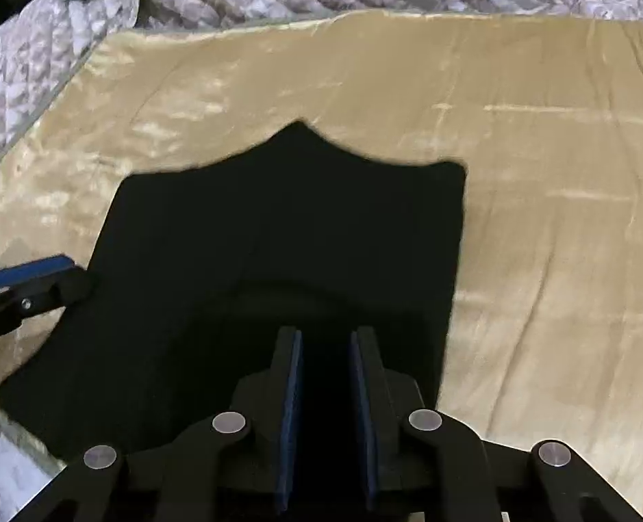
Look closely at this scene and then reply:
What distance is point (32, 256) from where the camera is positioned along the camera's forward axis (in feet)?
0.93

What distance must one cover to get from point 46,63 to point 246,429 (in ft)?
1.80

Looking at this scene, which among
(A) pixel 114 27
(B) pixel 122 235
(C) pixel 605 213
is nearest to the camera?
(C) pixel 605 213

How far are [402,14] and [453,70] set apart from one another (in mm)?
136

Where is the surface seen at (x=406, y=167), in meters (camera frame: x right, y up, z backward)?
(0.042, 0.045, -0.200)

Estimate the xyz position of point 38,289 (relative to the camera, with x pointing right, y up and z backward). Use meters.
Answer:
(-0.136, -0.016, -0.170)

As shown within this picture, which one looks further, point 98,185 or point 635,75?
point 98,185

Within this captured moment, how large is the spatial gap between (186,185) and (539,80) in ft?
0.78

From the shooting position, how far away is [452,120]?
235mm

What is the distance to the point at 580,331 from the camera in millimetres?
137

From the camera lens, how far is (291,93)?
31.7cm

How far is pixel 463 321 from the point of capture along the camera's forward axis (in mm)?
159

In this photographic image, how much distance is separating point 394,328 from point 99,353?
0.455 feet

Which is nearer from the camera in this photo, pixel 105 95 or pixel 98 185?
pixel 98 185

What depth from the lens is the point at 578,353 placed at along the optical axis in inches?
5.21

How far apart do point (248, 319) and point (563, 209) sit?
0.496ft

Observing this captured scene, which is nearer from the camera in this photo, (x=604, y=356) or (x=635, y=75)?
(x=604, y=356)

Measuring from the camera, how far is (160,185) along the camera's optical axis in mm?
237

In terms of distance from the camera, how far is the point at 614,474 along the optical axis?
0.10 metres

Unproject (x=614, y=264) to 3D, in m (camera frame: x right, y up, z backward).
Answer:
(0.124, -0.004, -0.147)

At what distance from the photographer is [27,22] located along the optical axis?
385mm

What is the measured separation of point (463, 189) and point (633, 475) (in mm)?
144

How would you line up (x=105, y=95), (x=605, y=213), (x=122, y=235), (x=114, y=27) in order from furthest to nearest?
(x=114, y=27) → (x=105, y=95) → (x=122, y=235) → (x=605, y=213)
